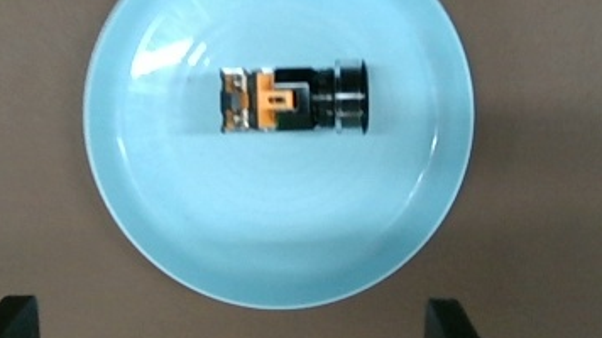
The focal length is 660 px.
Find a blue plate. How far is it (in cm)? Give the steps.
Location: (298, 218)
Edges: (85, 114), (472, 114)
Size in the image = 472 - 85 = 387 px
Physical size ~ 18.7 cm
Depth = focal length * physical size / size in the image = 660 * 18.7 / 387 = 31.9 cm
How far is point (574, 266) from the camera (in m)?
0.33
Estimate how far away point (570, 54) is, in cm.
33.4
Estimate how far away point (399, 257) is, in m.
0.32
